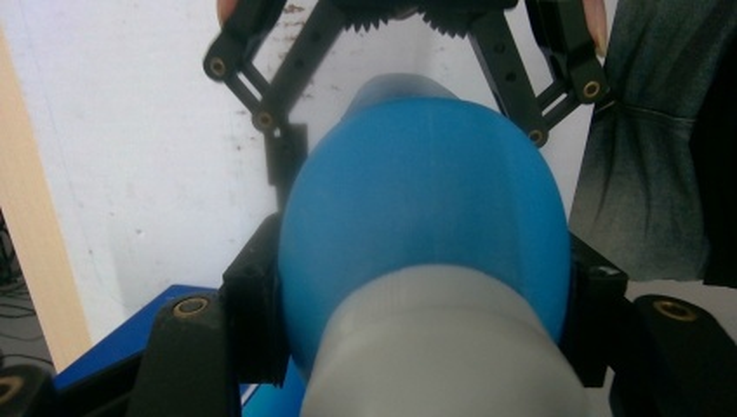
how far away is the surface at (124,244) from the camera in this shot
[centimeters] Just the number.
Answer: 39.2
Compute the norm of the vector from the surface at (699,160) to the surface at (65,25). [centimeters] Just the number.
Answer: 60.3
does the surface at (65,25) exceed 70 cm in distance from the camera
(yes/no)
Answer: no
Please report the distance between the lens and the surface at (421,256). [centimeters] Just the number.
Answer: 6.7
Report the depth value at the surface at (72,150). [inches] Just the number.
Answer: 14.3
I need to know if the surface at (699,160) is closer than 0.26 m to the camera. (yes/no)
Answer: no
